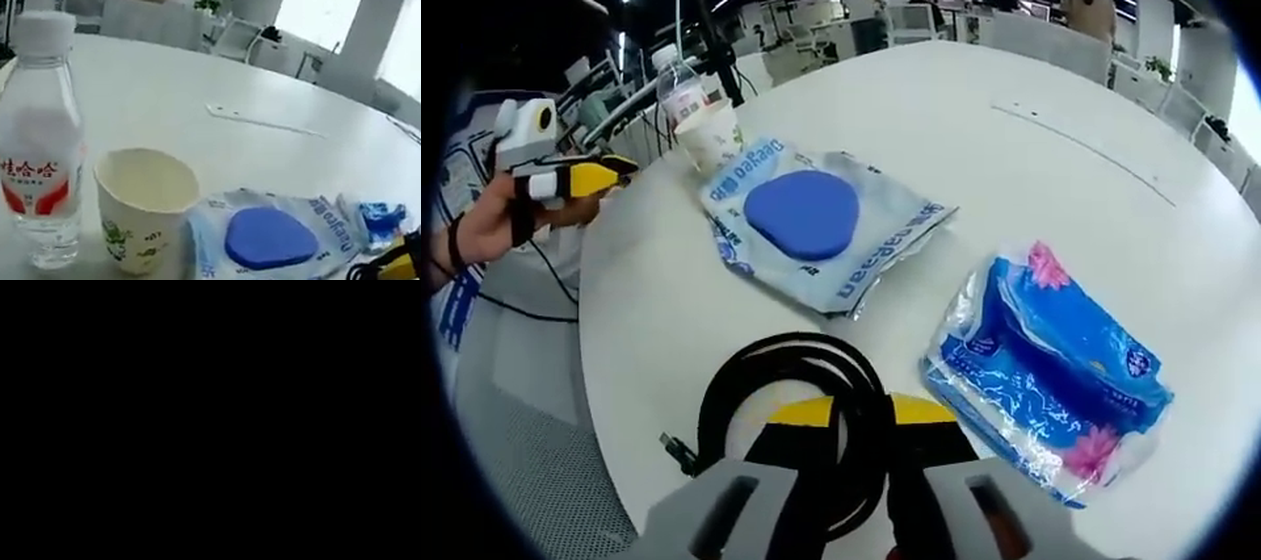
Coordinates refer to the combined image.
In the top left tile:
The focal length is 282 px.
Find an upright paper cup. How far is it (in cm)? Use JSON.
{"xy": [144, 211], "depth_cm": 16.2}
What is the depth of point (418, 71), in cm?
206.7
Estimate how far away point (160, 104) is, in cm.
49.8
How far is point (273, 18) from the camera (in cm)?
421.3
